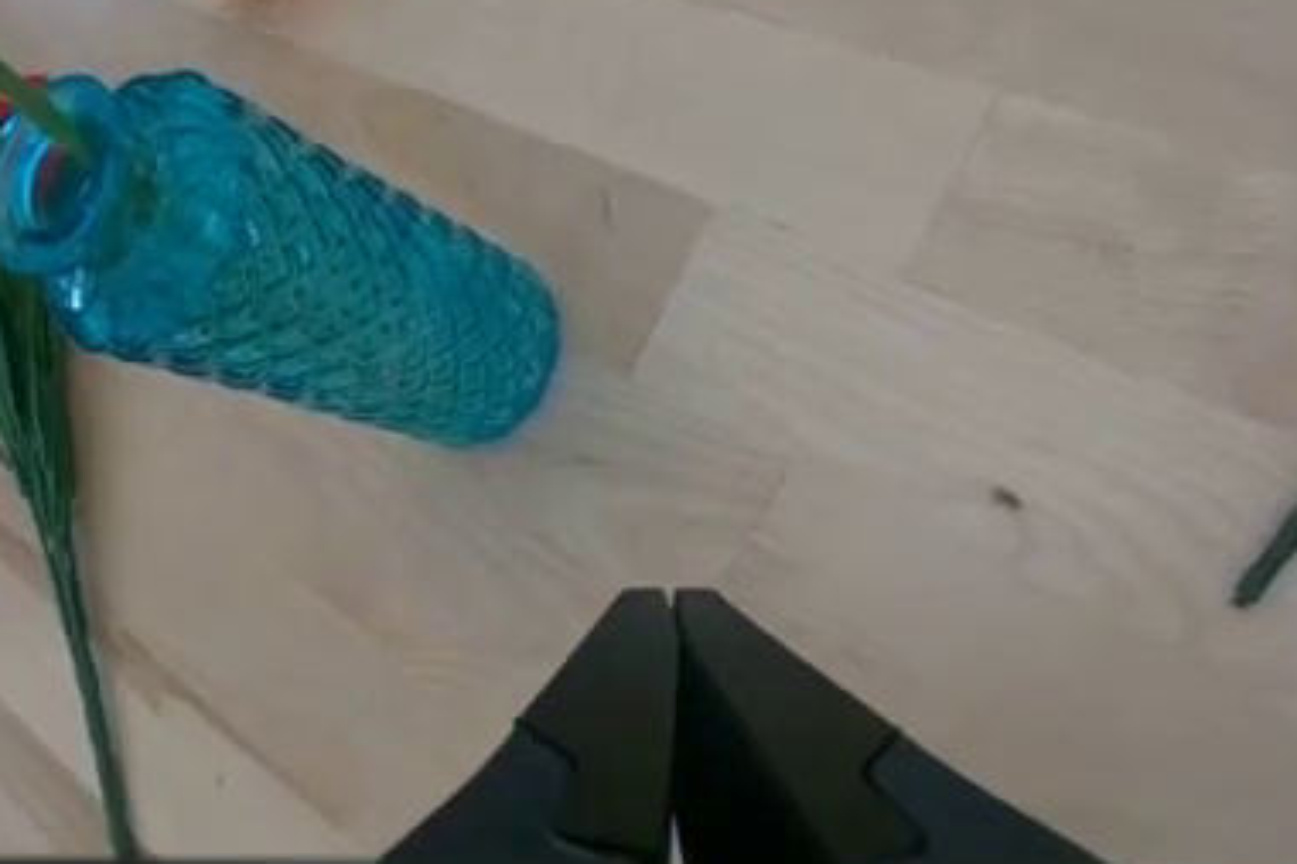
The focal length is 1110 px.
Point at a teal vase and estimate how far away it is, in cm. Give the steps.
Location: (237, 261)
Endpoints: (240, 386), (305, 142)
Span in the image = √((305 - 240)² + (386 - 142)²) = 253 px
Actual span ≈ 4.8 cm
Depth = focal length × actual span / span in the image = 1110 × 4.8 / 253 = 21.1 cm
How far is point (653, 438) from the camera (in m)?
0.271
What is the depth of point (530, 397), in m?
0.282
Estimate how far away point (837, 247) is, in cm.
25.7
